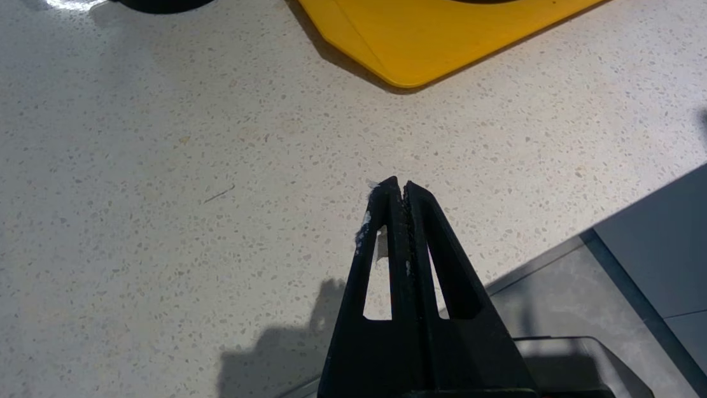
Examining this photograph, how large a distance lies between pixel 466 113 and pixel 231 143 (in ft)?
0.63

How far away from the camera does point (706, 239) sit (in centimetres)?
77.8

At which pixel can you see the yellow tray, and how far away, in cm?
(420, 40), 37.1 cm

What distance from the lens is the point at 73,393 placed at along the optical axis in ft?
0.86

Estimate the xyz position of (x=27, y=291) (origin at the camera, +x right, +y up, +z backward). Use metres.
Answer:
(-0.227, -0.064, -0.289)

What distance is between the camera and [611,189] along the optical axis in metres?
0.31

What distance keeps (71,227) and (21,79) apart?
0.518ft

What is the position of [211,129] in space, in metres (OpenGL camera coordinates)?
(-0.115, 0.056, -0.340)

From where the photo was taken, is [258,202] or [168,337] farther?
[258,202]

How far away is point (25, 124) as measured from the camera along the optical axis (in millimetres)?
346

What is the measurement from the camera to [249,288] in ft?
0.94

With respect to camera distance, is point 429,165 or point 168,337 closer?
point 168,337

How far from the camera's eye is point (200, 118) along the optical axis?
345 millimetres

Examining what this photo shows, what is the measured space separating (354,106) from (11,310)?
0.29m

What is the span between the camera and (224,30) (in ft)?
1.26

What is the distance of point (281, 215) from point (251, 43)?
0.560 ft

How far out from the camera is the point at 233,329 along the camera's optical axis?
27.5 cm

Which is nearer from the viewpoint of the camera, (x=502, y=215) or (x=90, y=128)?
(x=502, y=215)
